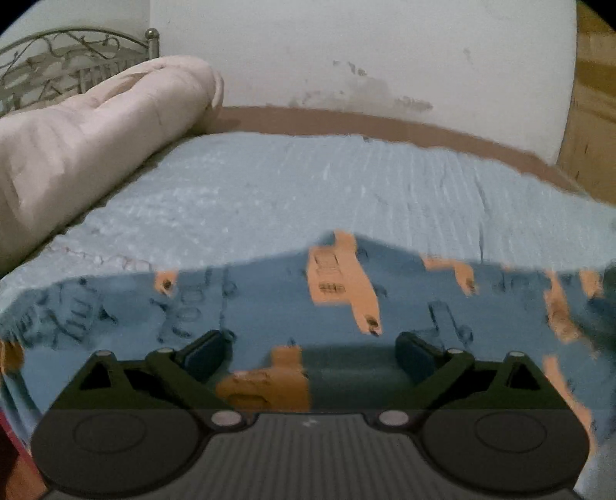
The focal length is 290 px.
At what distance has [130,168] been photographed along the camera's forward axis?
391 mm

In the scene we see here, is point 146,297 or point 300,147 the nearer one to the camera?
point 146,297

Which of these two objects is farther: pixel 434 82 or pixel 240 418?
pixel 434 82

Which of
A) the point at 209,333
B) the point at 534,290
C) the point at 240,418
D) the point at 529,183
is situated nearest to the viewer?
the point at 240,418

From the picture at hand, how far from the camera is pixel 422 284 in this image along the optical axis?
0.647 ft

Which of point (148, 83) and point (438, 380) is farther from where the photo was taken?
point (148, 83)

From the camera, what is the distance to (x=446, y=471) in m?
0.039

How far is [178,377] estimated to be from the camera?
0.247 feet

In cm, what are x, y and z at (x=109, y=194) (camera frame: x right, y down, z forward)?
(-31.2, -11.2, 35.2)

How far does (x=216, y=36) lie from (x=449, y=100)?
119.2cm

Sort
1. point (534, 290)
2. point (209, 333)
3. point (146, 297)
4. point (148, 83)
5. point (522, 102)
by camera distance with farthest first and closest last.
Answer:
point (522, 102) > point (148, 83) > point (534, 290) > point (146, 297) > point (209, 333)

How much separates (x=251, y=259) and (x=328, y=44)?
4.178 ft

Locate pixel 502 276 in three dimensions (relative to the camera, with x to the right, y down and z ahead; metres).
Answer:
(0.158, 0.008, 0.197)

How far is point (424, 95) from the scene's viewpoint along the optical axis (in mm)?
1043

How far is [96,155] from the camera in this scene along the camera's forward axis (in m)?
0.292

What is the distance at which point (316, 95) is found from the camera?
117.9 centimetres

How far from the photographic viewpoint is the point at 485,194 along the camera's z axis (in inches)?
13.99

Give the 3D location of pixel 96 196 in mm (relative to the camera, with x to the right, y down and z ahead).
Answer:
(-312, -102, 320)

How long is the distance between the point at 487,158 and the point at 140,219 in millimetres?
971

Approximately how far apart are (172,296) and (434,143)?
3.034 feet

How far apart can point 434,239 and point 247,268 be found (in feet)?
0.586

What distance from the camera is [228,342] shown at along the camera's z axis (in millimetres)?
149

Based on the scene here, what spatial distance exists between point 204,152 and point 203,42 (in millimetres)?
1218
